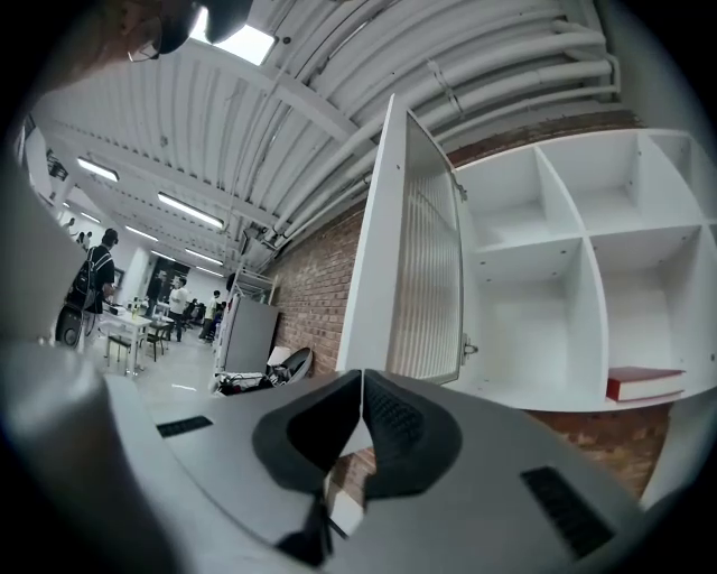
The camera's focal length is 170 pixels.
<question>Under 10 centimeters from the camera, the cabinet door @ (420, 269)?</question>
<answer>nope</answer>
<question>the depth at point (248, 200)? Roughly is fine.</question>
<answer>The camera is separated from point (248, 200) by 215 centimeters.</answer>
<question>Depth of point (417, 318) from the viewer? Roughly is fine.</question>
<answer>In this image, the depth of point (417, 318) is roughly 18 centimeters.</answer>
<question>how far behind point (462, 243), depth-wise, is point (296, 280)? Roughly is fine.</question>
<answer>The depth gap between point (462, 243) and the farther point (296, 280) is 165 centimeters.</answer>
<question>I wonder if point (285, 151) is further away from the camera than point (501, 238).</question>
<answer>yep</answer>
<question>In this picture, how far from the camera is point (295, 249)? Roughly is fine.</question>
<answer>From where the picture was taken, point (295, 249) is about 250 centimeters away.</answer>
